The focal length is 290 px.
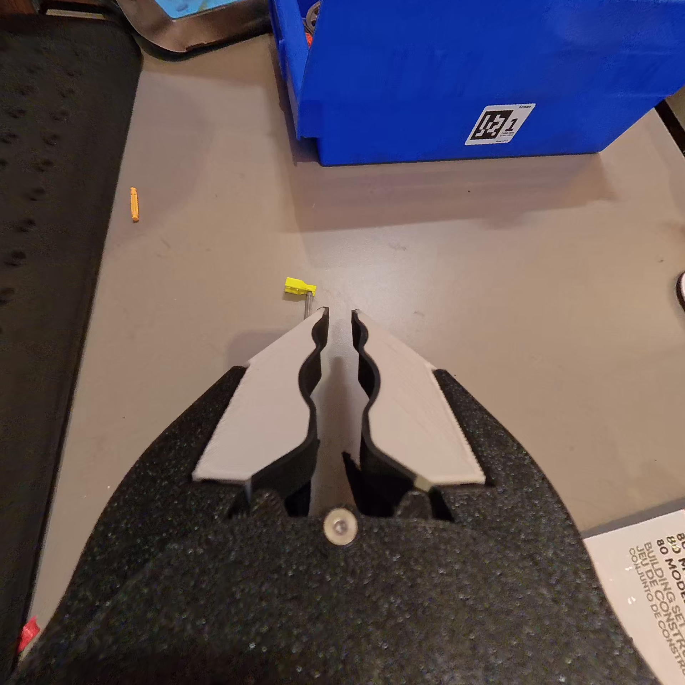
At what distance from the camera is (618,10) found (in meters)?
0.154

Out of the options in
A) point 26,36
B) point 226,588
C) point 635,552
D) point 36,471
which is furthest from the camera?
point 26,36

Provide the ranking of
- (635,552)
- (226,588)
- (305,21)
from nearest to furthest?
(226,588), (635,552), (305,21)

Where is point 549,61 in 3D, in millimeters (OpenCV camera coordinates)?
(127, -171, 176)

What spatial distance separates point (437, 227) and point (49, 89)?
0.281 meters

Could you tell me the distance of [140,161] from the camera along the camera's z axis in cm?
20.6

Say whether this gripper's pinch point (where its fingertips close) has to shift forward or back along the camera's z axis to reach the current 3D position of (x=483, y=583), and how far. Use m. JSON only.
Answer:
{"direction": "back", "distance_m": 0.108}

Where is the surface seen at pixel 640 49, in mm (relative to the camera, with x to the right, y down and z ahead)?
(185, -182, 178)

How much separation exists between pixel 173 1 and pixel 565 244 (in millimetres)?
378

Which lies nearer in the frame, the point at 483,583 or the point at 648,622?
the point at 483,583

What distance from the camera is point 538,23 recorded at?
15.4 centimetres

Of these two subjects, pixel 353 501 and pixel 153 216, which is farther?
pixel 153 216

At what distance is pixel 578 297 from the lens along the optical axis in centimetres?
21.2

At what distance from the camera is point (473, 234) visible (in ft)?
0.724

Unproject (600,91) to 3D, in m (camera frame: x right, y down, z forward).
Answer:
(0.182, -0.177, 0.203)

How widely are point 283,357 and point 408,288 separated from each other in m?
0.127

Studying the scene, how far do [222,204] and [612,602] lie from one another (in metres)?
0.325

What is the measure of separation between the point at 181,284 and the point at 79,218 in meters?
0.067

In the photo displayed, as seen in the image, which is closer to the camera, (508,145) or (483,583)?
(483,583)

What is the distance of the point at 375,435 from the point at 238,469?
3.3cm

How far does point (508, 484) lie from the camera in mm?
62

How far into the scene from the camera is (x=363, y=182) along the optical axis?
225 millimetres

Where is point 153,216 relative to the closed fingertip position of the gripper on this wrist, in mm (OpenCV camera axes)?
(-128, -70, 41)

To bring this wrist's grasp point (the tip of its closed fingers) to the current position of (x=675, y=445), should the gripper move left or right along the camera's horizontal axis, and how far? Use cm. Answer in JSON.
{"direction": "right", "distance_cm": 21.1}

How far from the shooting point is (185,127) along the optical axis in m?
0.222

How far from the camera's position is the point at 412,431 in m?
0.074

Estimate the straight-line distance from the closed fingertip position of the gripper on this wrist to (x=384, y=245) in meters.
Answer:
0.084
